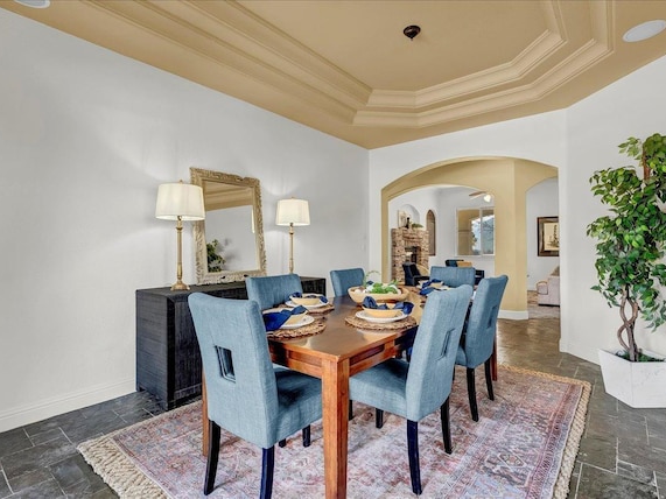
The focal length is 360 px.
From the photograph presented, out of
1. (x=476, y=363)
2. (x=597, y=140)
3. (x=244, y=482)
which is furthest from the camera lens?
(x=597, y=140)

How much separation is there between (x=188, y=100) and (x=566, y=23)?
322cm

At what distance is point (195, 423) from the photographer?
2.39 meters

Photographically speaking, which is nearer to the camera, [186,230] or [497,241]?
[186,230]

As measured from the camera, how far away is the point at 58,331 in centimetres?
258

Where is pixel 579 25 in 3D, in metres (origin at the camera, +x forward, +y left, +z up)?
(2.69, -1.88, 1.71)

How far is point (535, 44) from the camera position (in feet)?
10.1

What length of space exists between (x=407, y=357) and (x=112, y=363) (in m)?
2.36

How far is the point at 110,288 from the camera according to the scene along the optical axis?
2834mm

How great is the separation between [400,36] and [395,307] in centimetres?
233

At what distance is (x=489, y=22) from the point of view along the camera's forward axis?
2.80m

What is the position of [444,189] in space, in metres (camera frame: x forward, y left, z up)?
(10.34, -3.28, 1.75)

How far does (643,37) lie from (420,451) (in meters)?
3.41

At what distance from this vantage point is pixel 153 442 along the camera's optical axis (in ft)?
7.10

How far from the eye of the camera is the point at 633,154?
8.46 feet

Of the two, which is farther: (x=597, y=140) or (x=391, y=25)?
(x=597, y=140)

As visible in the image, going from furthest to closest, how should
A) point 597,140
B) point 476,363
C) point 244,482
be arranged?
point 597,140, point 476,363, point 244,482

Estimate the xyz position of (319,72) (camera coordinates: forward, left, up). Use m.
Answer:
(3.54, 0.14, 1.75)

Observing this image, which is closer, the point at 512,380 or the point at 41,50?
the point at 41,50

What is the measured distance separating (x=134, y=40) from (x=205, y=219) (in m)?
1.51

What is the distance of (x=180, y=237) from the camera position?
3.01 m

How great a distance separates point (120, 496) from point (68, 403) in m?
1.28

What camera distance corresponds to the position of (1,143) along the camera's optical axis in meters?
2.36
